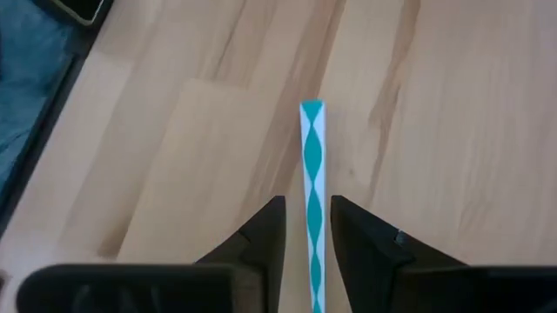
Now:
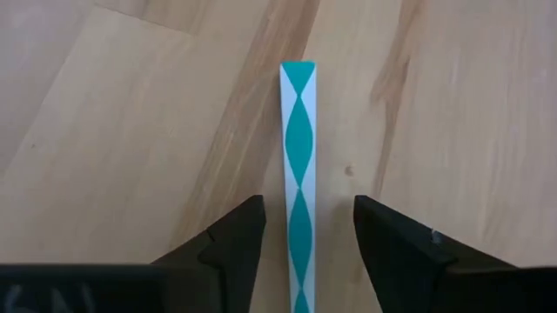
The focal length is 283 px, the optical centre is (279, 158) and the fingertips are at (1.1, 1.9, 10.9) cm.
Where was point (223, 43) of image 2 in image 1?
[265, 92]
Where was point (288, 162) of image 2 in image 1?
[305, 169]
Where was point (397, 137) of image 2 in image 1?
[387, 149]
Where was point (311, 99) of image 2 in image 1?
[320, 125]
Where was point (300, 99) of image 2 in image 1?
[313, 126]
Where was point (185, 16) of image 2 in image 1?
[240, 76]
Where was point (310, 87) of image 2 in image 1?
[320, 117]
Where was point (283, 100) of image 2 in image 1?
[302, 127]
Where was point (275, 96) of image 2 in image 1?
[298, 124]
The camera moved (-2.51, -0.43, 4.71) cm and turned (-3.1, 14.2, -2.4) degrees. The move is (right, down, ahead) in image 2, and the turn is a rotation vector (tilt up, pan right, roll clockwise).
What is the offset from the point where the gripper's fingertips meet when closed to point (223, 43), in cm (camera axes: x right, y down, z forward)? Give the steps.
Match in image 1: (265, 92)
Lens distortion: small
Without the rotation = (265, 92) rotated by (3.1, -14.2, 2.4) degrees = (195, 70)
Parallax in x = 195 - 223 = -28 px
Pixels from centre = 195 - 279 = -84 px
Depth = (focal length × move right - pixels from centre × move ahead) / parallax = (283 × (-2.51) - (-84) × 4.71) / (-28) = (-710.33 - (-395.64)) / (-28) = -314.69 / (-28) = 11.2 cm
Right of the camera = (x - centre x) × depth / focal length = (223 - 279) × 11.2 / 283 = -2.2 cm
Down from the camera = (y - centre y) × depth / focal length = (43 - 158) × 11.2 / 283 = -4.6 cm
Offset = (right, down, depth) - fingertips = (-2.2, -4.6, 11.2) - (1.1, 1.9, 10.9) = (-3.3, -6.5, 0.3) cm
Between the fingers? no
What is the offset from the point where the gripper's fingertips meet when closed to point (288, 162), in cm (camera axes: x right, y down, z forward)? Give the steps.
Match in image 1: (305, 169)
Lens distortion: small
Without the rotation = (305, 169) rotated by (3.1, -14.2, 2.4) degrees = (234, 153)
Parallax in x = 234 - 288 = -54 px
Pixels from centre = 234 - 279 = -45 px
Depth = (focal length × move right - pixels from centre × move ahead) / parallax = (283 × (-2.51) - (-45) × 4.71) / (-54) = (-710.33 - (-211.95)) / (-54) = -498.38 / (-54) = 9.2 cm
Right of the camera = (x - centre x) × depth / focal length = (288 - 279) × 9.2 / 283 = 0.3 cm
Down from the camera = (y - centre y) × depth / focal length = (162 - 158) × 9.2 / 283 = 0.1 cm
Offset = (right, down, depth) - fingertips = (0.3, 0.1, 9.2) - (1.1, 1.9, 10.9) = (-0.8, -1.8, -1.7) cm
Between the fingers? no
